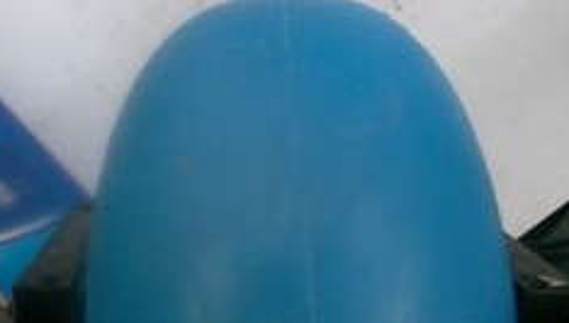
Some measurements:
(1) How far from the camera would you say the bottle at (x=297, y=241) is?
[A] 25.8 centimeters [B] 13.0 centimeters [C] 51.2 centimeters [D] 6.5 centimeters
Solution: D
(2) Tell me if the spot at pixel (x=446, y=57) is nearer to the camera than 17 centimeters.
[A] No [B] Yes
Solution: A
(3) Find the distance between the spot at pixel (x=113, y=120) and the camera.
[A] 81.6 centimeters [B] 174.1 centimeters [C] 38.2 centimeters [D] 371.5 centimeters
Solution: C
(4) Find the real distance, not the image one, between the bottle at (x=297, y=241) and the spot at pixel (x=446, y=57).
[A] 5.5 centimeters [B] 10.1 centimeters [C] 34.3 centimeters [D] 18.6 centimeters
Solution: C
